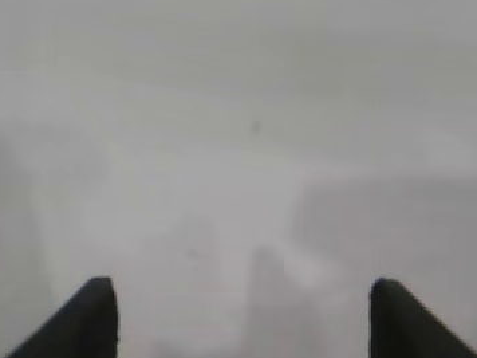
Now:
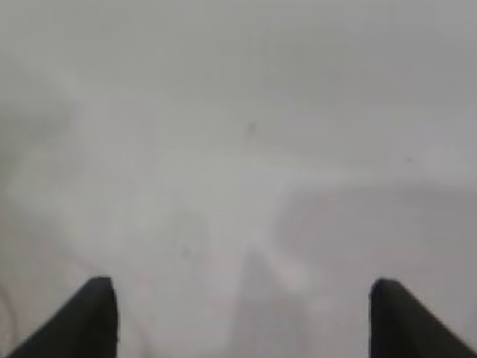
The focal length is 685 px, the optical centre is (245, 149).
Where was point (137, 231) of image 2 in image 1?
[144, 231]
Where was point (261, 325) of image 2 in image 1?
[270, 324]
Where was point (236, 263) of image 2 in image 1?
[244, 262]
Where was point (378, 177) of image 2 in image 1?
[386, 173]
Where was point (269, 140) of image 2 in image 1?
[275, 137]
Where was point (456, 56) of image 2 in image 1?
[463, 49]
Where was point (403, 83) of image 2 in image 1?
[410, 77]
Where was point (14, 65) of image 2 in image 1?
[18, 67]
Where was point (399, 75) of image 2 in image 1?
[406, 69]
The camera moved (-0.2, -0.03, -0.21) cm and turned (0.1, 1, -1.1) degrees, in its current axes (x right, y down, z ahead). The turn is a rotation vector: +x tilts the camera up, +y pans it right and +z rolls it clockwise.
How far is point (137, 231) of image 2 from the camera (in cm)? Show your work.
Match in image 1: (144, 231)
Lens distortion: small
With the camera's turn undone = (144, 231) rotated by (-0.1, -1, 1.1) degrees = (130, 230)
Shift in x = 130 - 137 = -7 px, too small to triangulate
Depth ≈ 24.4 cm
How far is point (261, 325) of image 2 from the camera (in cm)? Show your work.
Match in image 1: (270, 324)
Lens distortion: small
With the camera's turn undone = (270, 324) rotated by (-0.1, -1, 1.1) degrees = (255, 326)
Shift in x = 255 - 261 = -6 px, too small to triangulate
Depth ≈ 22.6 cm
